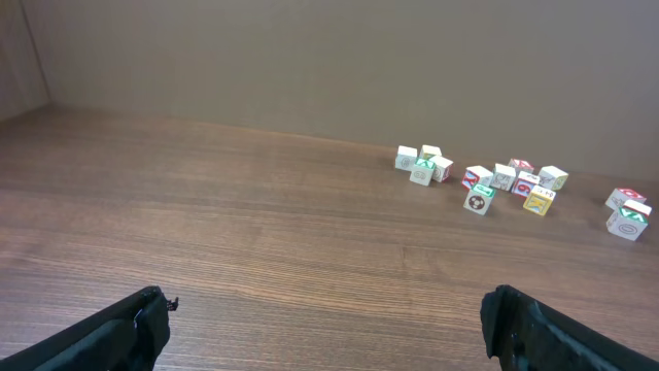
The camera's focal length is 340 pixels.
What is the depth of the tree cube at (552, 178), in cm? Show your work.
True size ≈ 4.2 cm
Edge pixels: (540, 172), (564, 184)
Size in the image = √((564 − 540)² + (184 − 172)²) = 27 px
Distance = focal length × true size / size in the image = 340 × 4.2 / 27 = 52.9 cm
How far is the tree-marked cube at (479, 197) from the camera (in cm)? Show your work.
True size ≈ 3.9 cm
Edge pixels: (474, 211), (485, 186)
Size in the image = √((485 − 474)² + (211 − 186)²) = 27 px
Distance = focal length × true size / size in the image = 340 × 3.9 / 27 = 49.1 cm
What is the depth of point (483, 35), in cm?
52.2
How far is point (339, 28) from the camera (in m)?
0.533
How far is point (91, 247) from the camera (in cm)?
32.6
